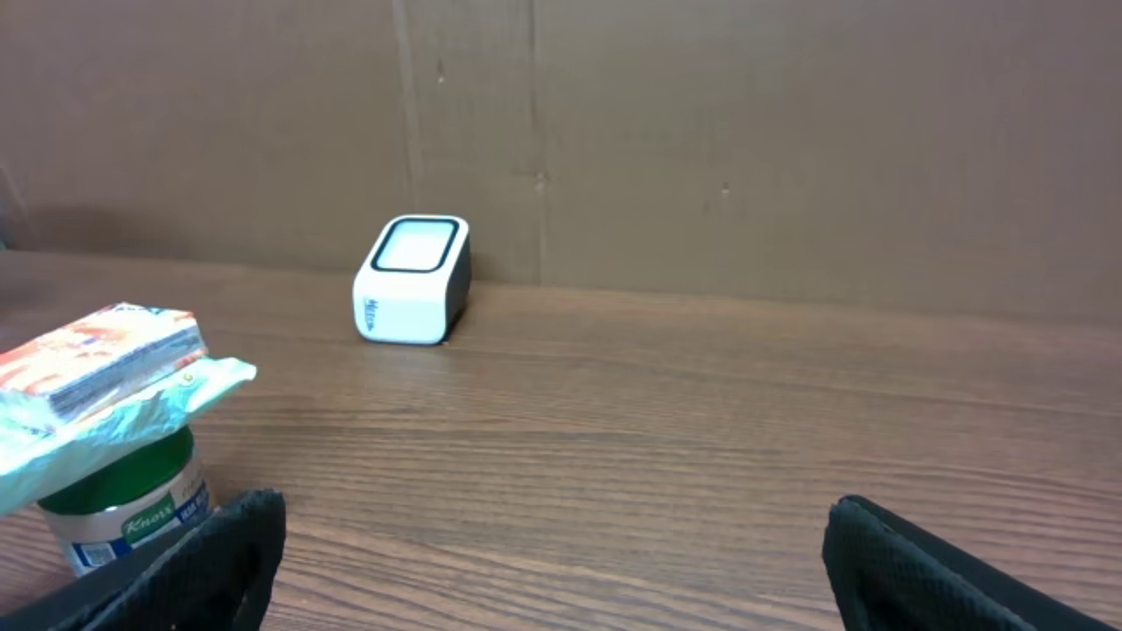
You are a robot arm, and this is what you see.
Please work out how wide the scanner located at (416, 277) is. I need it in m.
0.111
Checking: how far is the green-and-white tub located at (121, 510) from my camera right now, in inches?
10.5
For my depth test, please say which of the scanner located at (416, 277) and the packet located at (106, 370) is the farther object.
scanner
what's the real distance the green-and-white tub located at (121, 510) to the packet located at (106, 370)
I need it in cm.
6.9
